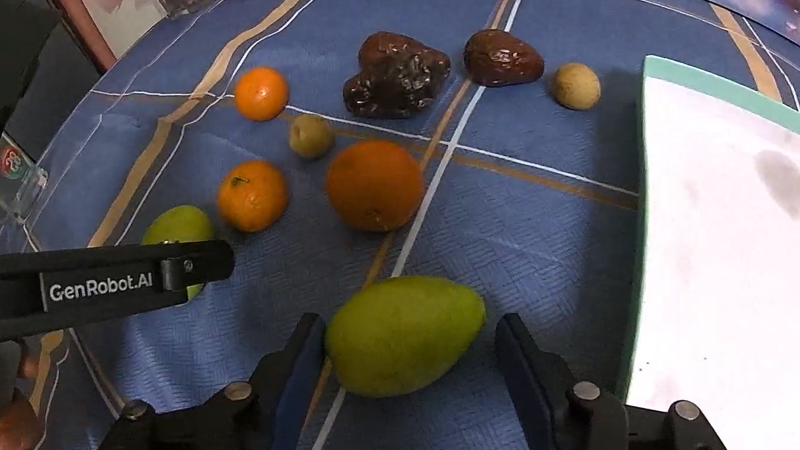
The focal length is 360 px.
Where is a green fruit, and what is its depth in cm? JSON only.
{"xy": [401, 332], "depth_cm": 10.1}
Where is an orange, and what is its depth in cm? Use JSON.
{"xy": [374, 182], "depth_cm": 13.5}
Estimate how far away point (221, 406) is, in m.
0.067
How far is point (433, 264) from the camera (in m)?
0.146
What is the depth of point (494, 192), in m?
0.157
